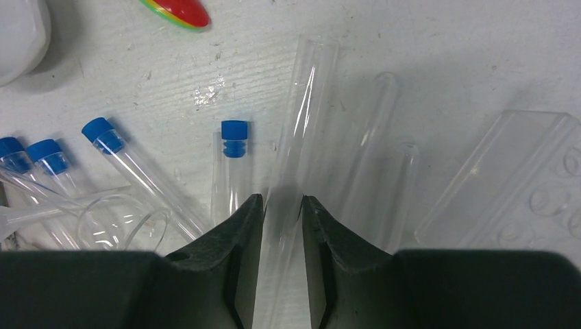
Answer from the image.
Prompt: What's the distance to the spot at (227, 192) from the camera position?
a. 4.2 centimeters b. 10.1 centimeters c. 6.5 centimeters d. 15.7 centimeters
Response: d

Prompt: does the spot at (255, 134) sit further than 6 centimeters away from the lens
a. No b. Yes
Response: b

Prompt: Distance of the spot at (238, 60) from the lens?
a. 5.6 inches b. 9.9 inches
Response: a

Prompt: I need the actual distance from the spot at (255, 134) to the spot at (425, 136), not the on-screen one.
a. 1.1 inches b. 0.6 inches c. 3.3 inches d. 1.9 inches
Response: c

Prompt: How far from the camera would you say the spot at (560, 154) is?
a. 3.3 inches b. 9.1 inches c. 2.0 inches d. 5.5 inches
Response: d

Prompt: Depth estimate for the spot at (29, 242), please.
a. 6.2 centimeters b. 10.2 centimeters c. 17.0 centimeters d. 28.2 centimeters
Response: c

